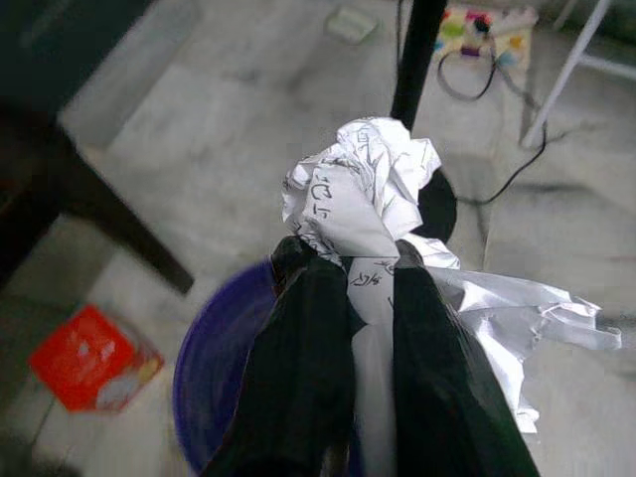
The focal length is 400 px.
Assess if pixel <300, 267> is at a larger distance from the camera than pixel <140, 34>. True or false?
False

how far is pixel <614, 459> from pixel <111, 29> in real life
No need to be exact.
Straight line: 51 inches.

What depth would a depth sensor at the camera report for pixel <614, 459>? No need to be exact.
24 inches from the camera.

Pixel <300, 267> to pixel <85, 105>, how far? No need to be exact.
It's about 42 inches.

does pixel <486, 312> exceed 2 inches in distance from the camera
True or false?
True

